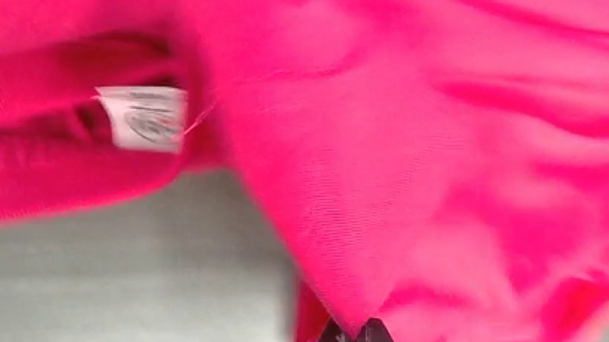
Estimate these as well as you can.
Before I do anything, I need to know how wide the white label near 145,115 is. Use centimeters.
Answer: About 2.0 centimeters, judging by the image.
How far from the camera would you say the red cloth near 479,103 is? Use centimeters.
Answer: 22.9 centimeters or so.
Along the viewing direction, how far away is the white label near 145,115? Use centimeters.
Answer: The white label near 145,115 sits about 17.3 centimeters away.
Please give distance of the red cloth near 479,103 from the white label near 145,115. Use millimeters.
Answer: approx 124 millimeters
